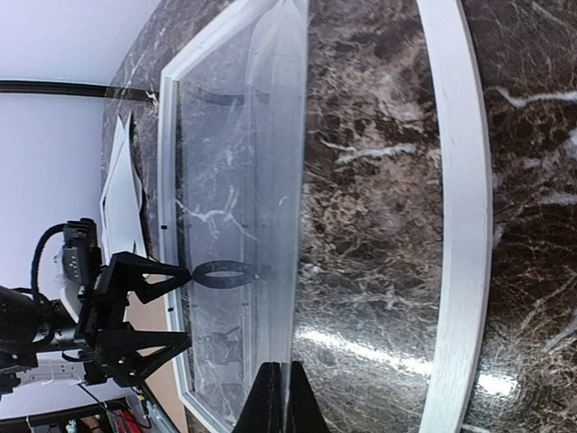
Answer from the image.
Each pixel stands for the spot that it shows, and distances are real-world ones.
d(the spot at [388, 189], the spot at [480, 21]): 9.7 cm
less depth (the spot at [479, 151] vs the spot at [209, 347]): the spot at [479, 151]
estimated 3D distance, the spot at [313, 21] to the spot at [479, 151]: 13.7 cm
